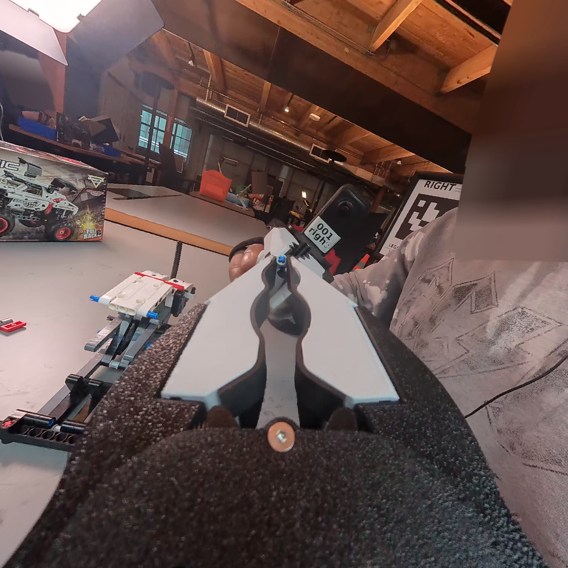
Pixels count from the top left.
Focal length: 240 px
Q1. Quick one: depth of point (375, 512)?
A1. 0.042 m

Q2. Depth of point (44, 275) from the viewer?
A2. 0.340 m

Q3. Compared to the half-built truck at pixel (135, 310), how much farther from the lens is point (268, 34)?
A3. 3.042 m

Q4. Let me know the depth of point (442, 285).
A4. 0.307 m

